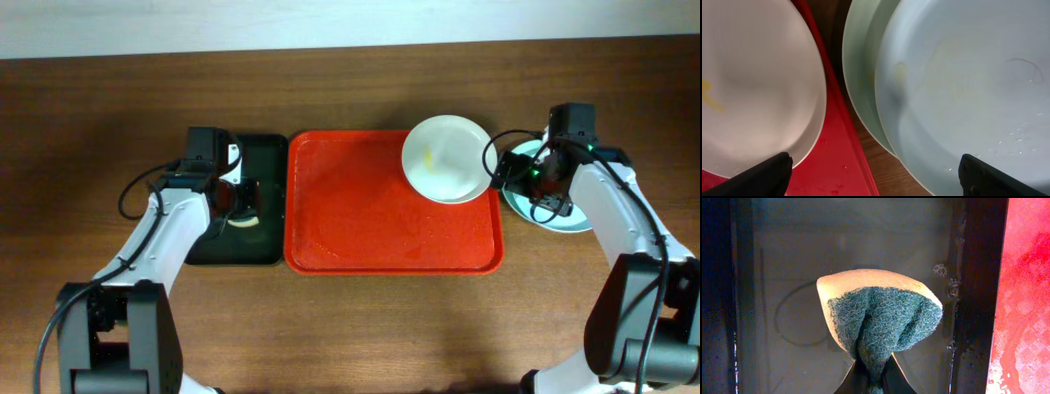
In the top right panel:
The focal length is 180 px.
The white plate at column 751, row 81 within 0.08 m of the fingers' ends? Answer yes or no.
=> no
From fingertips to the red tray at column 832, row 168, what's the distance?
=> around 0.097 m
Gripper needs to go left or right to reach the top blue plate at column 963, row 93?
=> right
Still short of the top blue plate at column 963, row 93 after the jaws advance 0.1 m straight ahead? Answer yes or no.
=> no
